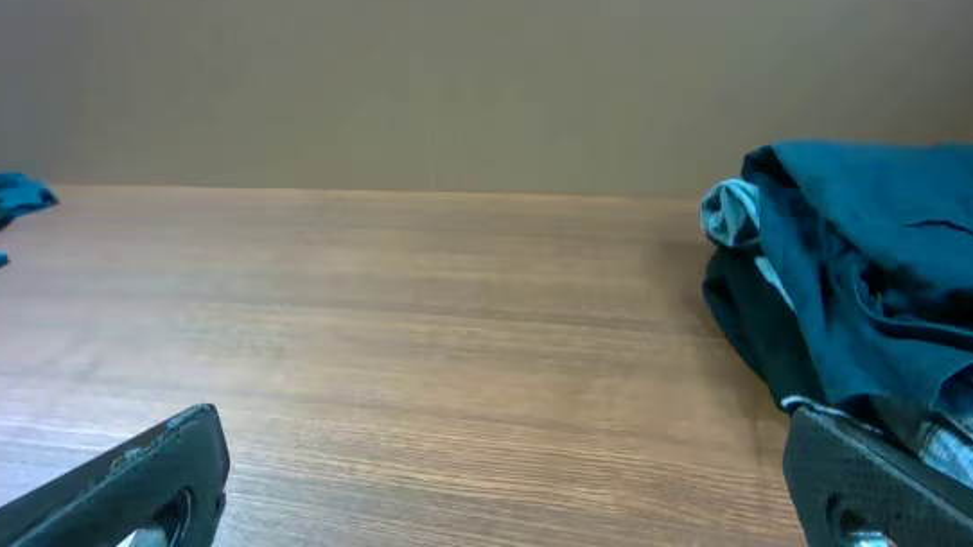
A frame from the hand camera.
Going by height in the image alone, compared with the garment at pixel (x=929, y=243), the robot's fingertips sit lower.
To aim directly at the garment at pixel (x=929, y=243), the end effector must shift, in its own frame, down.
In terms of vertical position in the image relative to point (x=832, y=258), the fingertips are further down.
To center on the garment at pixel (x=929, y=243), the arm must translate right.
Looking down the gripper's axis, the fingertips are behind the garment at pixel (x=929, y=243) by 20 cm.
